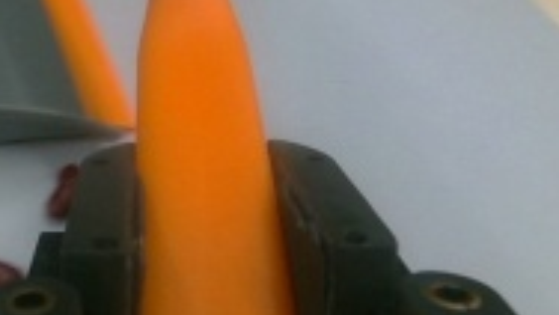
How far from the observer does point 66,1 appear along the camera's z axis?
210mm

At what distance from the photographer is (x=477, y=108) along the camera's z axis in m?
0.247

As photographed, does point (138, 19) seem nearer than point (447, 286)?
No

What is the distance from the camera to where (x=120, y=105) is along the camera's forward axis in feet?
0.624

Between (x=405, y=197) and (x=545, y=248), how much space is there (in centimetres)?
4.3

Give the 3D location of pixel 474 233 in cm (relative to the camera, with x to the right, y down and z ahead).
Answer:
(5.6, 2.2, 20.6)

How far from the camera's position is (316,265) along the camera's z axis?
7.7 cm

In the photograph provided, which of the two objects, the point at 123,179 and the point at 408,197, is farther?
the point at 408,197

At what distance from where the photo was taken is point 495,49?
27.4 cm

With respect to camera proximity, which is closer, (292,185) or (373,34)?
(292,185)

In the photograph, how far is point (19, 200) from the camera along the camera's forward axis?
161mm

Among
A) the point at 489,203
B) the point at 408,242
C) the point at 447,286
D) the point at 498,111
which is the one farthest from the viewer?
the point at 498,111

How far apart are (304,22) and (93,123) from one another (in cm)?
10.5

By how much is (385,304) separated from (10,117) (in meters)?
0.117

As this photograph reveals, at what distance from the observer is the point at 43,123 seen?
166 millimetres

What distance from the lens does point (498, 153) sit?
0.234m

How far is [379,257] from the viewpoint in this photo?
0.076m

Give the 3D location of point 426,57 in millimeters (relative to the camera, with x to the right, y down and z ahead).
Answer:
(53, -37, 258)

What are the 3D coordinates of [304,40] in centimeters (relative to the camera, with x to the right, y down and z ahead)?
(0.8, -4.3, 24.3)

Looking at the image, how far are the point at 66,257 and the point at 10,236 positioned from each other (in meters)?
0.094

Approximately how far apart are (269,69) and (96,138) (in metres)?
0.071

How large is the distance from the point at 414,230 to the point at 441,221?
1.1cm

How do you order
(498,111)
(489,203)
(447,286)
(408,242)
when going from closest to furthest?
(447,286)
(408,242)
(489,203)
(498,111)
